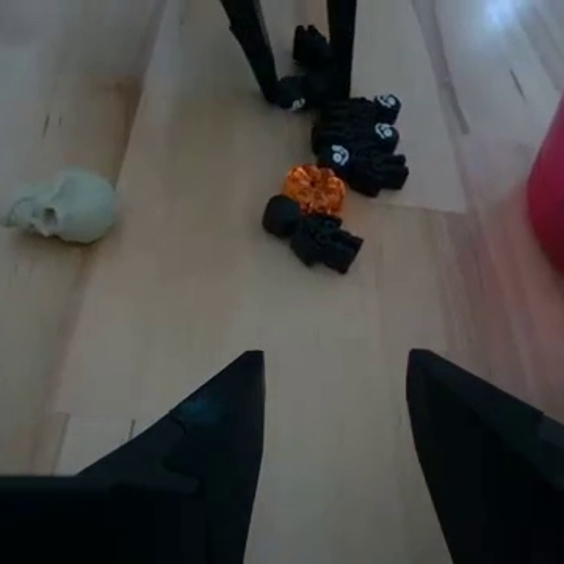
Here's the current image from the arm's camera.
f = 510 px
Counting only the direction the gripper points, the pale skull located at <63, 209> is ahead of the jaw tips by 5 centimetres.
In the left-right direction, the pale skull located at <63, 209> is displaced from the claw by 8 centimetres left.
